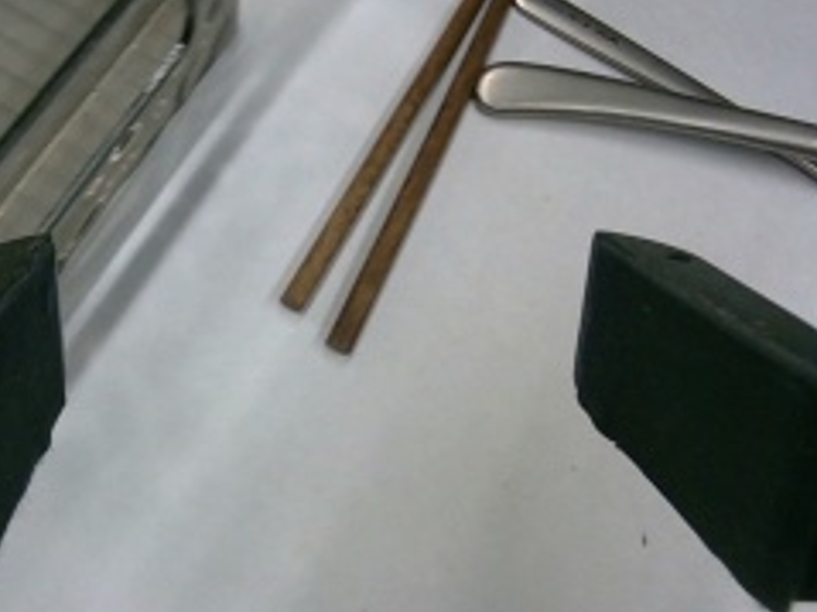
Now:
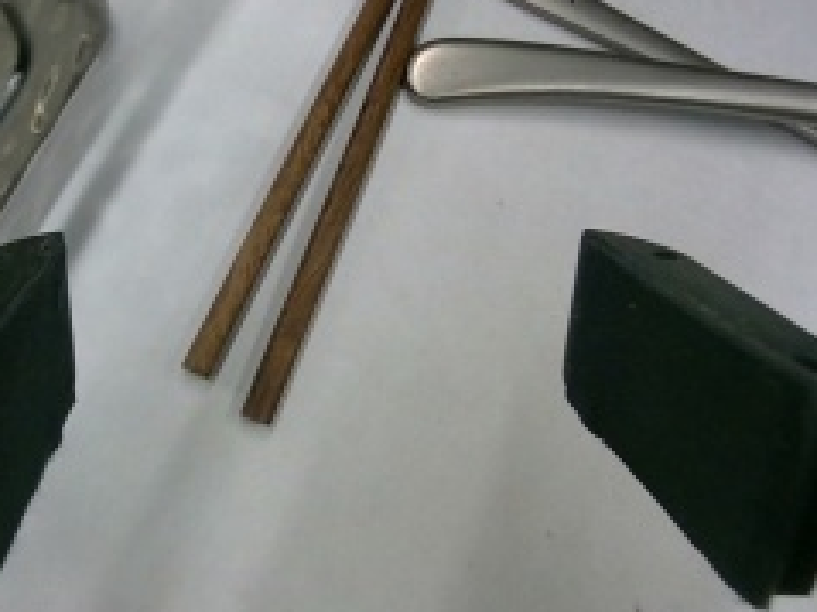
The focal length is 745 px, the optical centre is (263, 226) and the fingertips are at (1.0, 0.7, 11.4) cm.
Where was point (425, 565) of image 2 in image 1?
[469, 481]
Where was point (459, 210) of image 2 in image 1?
[513, 200]
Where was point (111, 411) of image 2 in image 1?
[218, 331]
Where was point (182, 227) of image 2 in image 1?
[286, 190]
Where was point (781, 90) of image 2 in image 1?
[784, 128]
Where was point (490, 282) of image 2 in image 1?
[535, 259]
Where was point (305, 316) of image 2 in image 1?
[384, 269]
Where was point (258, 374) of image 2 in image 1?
[342, 312]
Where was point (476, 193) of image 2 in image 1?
[528, 188]
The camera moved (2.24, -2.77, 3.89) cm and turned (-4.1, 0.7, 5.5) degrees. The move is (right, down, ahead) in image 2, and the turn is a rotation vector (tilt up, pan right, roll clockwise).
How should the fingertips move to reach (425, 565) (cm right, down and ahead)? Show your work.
Match in image 1: (469, 481)
Lens distortion: small
Without the rotation = (469, 481) rotated by (4.1, -0.7, -5.5) degrees = (476, 402)
Parallax in y = 402 - 565 = -163 px
Pixels from centre = 402 - 226 = 176 px
Depth = (focal length * move down - pixels from centre * move ahead) / parallax = (745 * (-2.77) - 176 * 3.89) / (-163) = (-2063.65 - 684.64) / (-163) = -2748.29 / (-163) = 16.9 cm
Right of the camera = (x - centre x) * depth / focal length = (425 - 263) * 16.9 / 745 = 3.7 cm
Down from the camera = (y - centre y) * depth / focal length = (565 - 226) * 16.9 / 745 = 7.7 cm
From the fingertips = (right, down, depth) - fingertips = (3.7, 7.7, 16.9) - (1.0, 0.7, 11.4) = (2.7, 7.0, 5.5) cm
Would the fingertips close on that exact spot? no
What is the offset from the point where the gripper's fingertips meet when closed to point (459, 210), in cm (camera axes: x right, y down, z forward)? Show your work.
Match in image 1: (513, 200)
Lens distortion: small
Without the rotation = (513, 200) rotated by (4.1, -0.7, -5.5) degrees = (498, 123)
Parallax in y = 123 - 210 = -87 px
Pixels from centre = 123 - 226 = -103 px
Depth = (focal length * move down - pixels from centre * move ahead) / parallax = (745 * (-2.77) - (-103) * 3.89) / (-87) = (-2063.65 - (-400.67)) / (-87) = -1662.98 / (-87) = 19.1 cm
Right of the camera = (x - centre x) * depth / focal length = (459 - 263) * 19.1 / 745 = 5.0 cm
Down from the camera = (y - centre y) * depth / focal length = (210 - 226) * 19.1 / 745 = -0.4 cm
From the fingertips = (right, down, depth) - fingertips = (5.0, -0.4, 19.1) - (1.0, 0.7, 11.4) = (4.0, -1.1, 7.7) cm
Would the fingertips close on that exact spot? no
